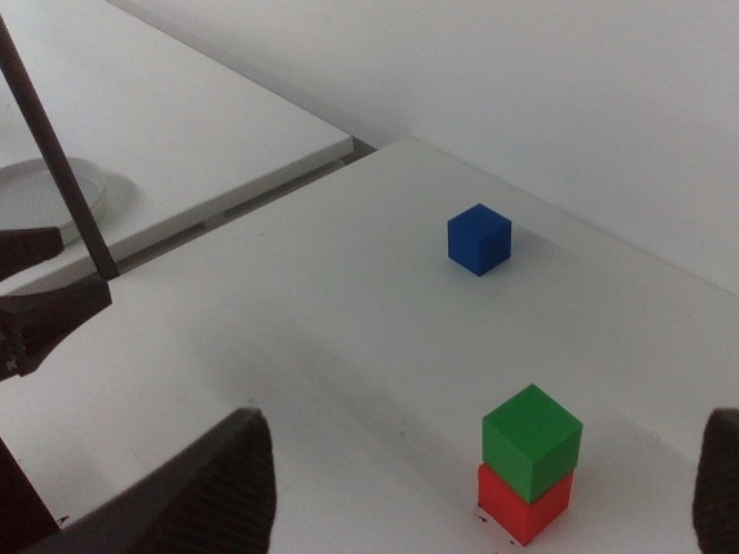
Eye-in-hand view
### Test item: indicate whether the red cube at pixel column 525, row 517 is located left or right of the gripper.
Right.

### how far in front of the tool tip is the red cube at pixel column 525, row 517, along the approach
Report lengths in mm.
Approx. 312 millimeters.

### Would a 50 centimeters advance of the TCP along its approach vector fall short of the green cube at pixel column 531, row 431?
No.

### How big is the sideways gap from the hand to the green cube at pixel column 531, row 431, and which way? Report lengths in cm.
5.1 centimeters right to line up with the green cube at pixel column 531, row 431.

